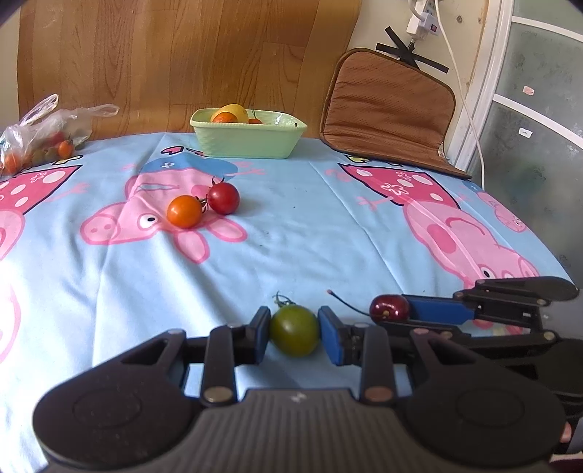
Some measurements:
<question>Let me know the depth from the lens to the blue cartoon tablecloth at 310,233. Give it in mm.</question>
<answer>Somewhere near 248 mm.</answer>
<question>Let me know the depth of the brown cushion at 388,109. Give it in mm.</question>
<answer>Somewhere near 569 mm.</answer>
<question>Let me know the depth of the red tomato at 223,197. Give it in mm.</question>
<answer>Somewhere near 239 mm.</answer>
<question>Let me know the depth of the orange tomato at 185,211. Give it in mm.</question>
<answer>Somewhere near 215 mm.</answer>
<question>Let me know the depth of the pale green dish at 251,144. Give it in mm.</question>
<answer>Somewhere near 360 mm.</answer>
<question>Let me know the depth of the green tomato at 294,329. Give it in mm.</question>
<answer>Somewhere near 134 mm.</answer>
